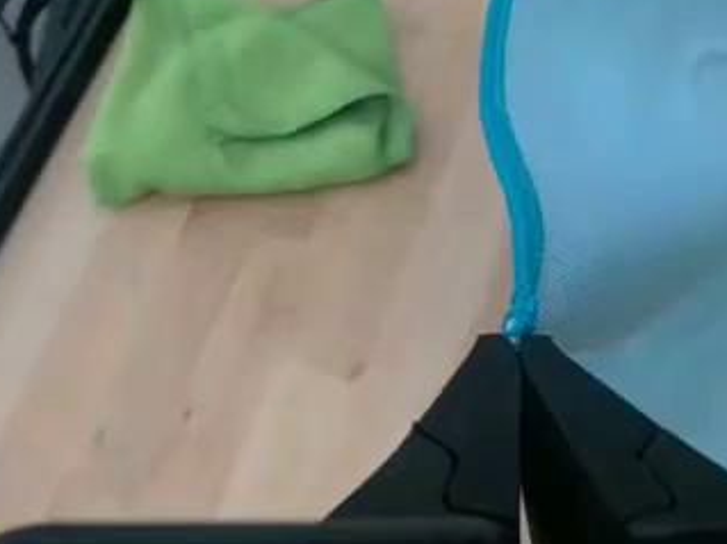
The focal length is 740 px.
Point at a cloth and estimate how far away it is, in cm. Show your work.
Pixel: (251, 105)
Opposite edges: (109, 88), (395, 64)
Apparent size = √((395 - 109)² + (88 - 64)²) = 287 px
True size ≈ 17.9 cm
Depth = focal length × true size / apparent size = 740 × 17.9 / 287 = 46.2 cm
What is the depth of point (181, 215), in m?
0.45
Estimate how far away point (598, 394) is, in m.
0.08
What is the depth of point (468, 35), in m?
0.46
